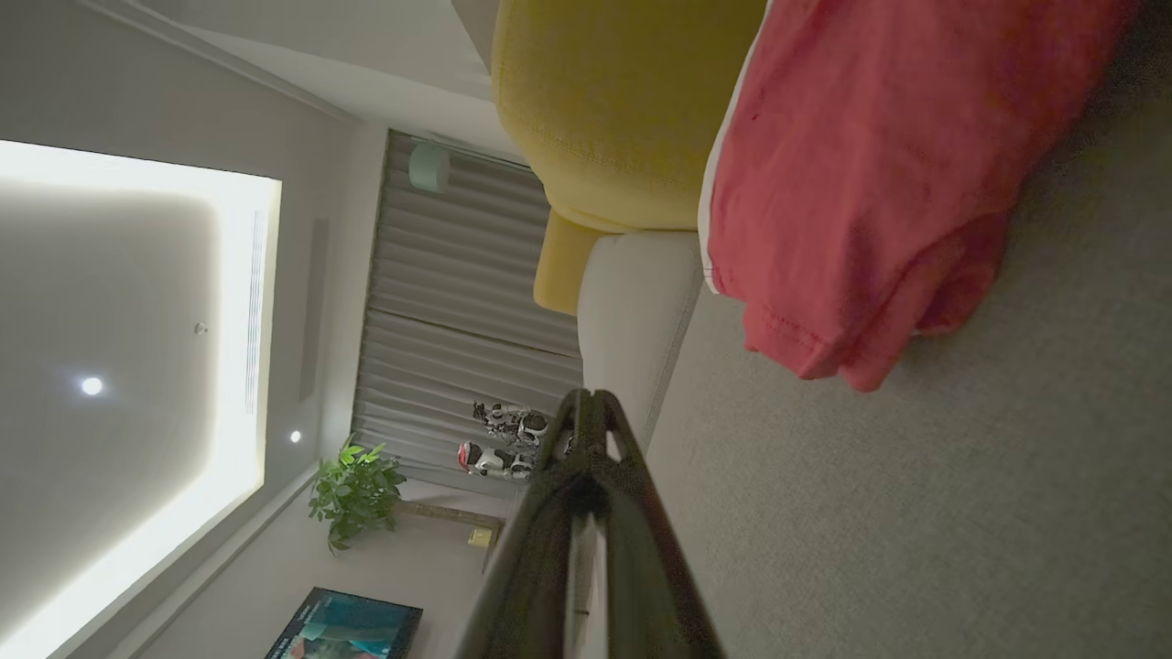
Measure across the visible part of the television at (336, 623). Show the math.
Actual size: about 73.3 cm
Edges: (289, 623), (417, 623)
Size in the image = 417 - 289 = 128 px
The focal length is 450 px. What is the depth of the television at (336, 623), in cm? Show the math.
Distance = focal length * actual size / size in the image = 450 * 73.3 / 128 = 257.7 cm
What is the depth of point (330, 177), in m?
3.421
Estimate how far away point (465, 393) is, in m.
4.101
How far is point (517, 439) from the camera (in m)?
3.868
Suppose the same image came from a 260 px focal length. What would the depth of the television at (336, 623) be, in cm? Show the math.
Distance = focal length * actual size / size in the image = 260 * 73.3 / 128 = 148.9 cm
